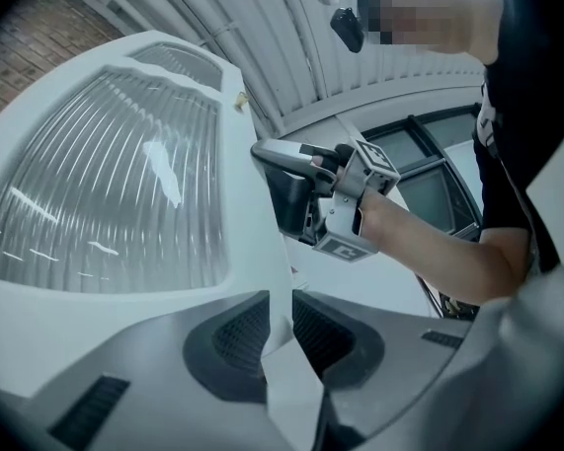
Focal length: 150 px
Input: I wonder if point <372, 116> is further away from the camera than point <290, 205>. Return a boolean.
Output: True
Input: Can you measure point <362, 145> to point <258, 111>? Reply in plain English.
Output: Close to 134.9 cm.
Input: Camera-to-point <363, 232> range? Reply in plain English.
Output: I'd estimate 15.4 cm.
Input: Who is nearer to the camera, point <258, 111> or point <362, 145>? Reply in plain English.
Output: Point <362, 145> is nearer.
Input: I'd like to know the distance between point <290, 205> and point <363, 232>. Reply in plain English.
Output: The distance is about 9.0 cm.
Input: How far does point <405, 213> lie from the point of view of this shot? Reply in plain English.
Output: Roughly 15.3 cm.
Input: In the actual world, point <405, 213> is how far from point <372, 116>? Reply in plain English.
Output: Best guess: 198.3 cm.
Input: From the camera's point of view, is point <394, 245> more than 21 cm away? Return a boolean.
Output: False
